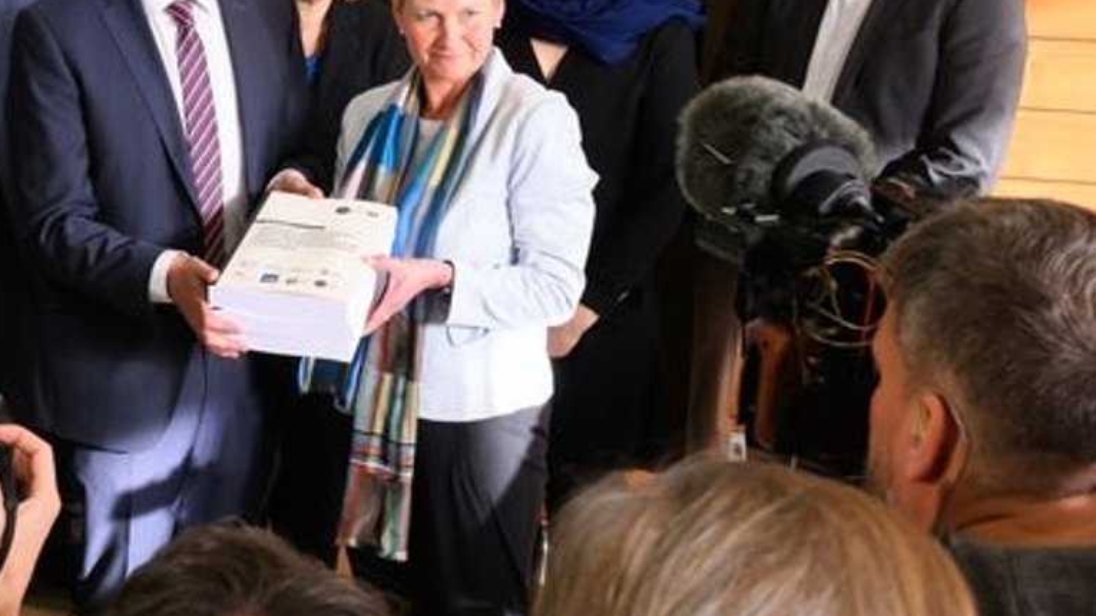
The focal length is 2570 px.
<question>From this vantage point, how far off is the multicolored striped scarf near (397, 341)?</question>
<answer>3172 millimetres</answer>
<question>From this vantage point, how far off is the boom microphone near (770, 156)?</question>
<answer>2560 millimetres</answer>
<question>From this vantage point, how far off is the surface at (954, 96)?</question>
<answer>3427 millimetres</answer>
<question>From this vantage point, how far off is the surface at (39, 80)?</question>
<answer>3275 millimetres</answer>
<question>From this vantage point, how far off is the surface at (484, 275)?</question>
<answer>3103 millimetres</answer>
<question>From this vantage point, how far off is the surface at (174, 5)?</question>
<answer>3297 millimetres</answer>
